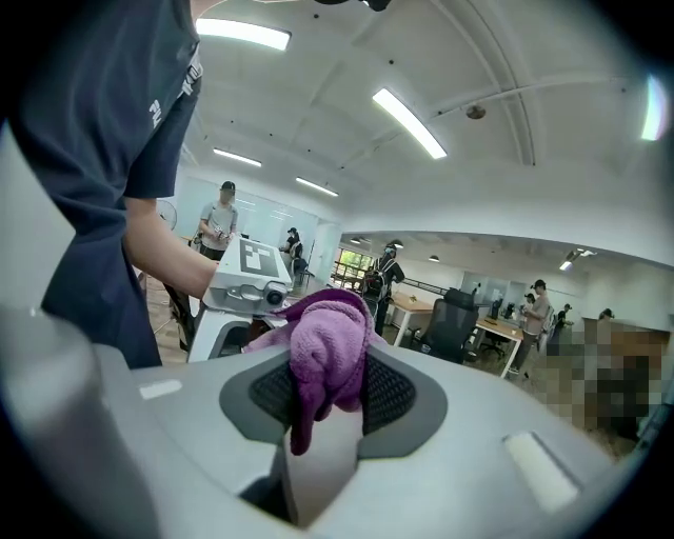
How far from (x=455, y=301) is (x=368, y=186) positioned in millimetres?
4332

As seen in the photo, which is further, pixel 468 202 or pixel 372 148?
pixel 372 148

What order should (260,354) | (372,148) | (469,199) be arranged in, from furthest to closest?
(372,148)
(469,199)
(260,354)

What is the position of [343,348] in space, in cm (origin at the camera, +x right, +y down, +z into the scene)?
(0.3, 4.5, 7.8)

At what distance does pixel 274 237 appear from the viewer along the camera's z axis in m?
4.821

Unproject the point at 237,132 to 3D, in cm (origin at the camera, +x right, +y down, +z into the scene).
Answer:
(-250.8, -324.9, 286.8)

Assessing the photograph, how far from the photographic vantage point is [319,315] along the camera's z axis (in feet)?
0.285

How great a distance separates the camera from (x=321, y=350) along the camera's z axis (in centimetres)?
7.4

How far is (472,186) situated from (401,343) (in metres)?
2.963

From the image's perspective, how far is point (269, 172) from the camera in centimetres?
426.7

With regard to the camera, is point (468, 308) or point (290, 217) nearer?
point (468, 308)

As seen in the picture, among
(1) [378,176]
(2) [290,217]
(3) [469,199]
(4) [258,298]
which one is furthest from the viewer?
(2) [290,217]

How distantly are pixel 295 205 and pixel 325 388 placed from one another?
5390mm

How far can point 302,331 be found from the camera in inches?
3.10

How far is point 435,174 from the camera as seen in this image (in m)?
2.858

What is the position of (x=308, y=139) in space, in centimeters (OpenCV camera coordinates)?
(-71.6, -289.9, 314.8)

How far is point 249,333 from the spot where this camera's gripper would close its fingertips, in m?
0.100

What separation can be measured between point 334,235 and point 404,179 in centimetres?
304.9

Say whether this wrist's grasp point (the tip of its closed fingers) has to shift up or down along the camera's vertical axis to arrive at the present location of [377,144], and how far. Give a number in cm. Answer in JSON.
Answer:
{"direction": "up", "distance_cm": 260.8}

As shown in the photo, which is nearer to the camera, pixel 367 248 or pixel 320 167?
pixel 320 167

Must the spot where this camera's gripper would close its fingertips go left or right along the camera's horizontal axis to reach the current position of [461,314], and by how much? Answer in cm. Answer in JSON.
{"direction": "right", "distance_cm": 135.5}

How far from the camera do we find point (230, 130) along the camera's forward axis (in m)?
2.762

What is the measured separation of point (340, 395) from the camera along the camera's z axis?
0.079 m

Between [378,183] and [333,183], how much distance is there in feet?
4.884

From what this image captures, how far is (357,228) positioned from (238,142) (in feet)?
14.445

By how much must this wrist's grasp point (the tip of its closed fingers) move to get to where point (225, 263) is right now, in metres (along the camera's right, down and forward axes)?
(-0.111, -0.052, 0.040)

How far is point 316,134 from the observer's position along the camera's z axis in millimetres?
2943
